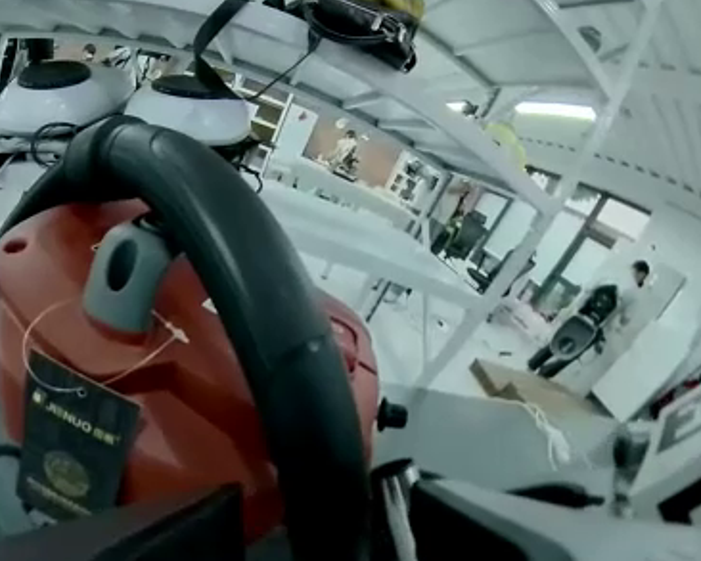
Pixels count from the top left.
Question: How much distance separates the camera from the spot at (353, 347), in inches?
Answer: About 7.3 in

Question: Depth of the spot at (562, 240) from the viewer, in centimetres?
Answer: About 394.0 cm

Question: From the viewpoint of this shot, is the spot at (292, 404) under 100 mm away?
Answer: Yes

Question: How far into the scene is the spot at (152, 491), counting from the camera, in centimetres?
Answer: About 8.6 cm

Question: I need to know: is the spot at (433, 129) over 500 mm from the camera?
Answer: Yes

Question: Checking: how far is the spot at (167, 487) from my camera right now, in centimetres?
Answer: About 8.8 cm

